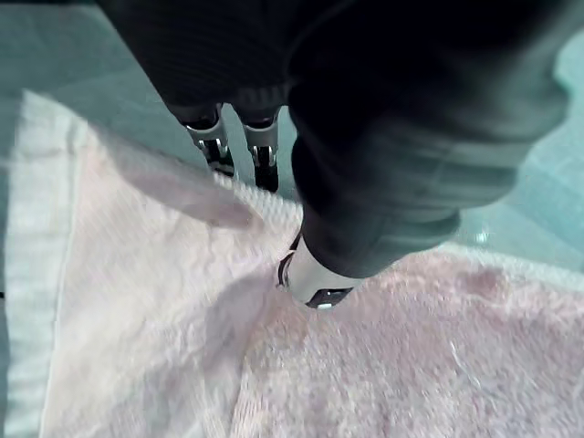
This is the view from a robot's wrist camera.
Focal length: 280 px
Which object lies further away from the lens, the point at column 274, row 44 or the point at column 107, row 287?
A) the point at column 274, row 44
B) the point at column 107, row 287
Answer: B
Need the closer of the point at column 304, row 258 and the point at column 242, row 286 to the camera.
A) the point at column 304, row 258
B) the point at column 242, row 286
Answer: A
Which is nearest the camera out of the point at column 554, row 132 and the point at column 33, row 197?
A) the point at column 33, row 197
B) the point at column 554, row 132
Answer: A
depth from camera for the point at column 376, row 234
A) 3.5 inches
B) 2.5 inches
Answer: B
